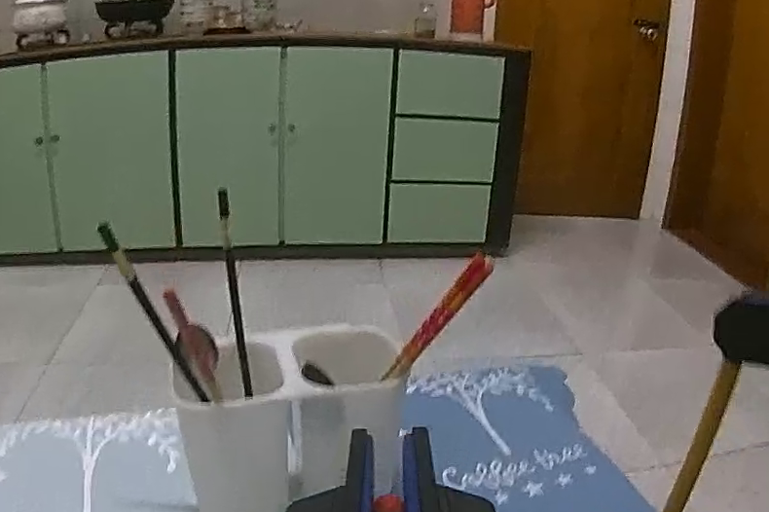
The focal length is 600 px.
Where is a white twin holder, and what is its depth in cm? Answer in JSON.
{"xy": [238, 444], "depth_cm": 34.9}
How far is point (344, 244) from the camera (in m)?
2.107
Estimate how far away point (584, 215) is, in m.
2.801
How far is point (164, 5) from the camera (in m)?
1.861
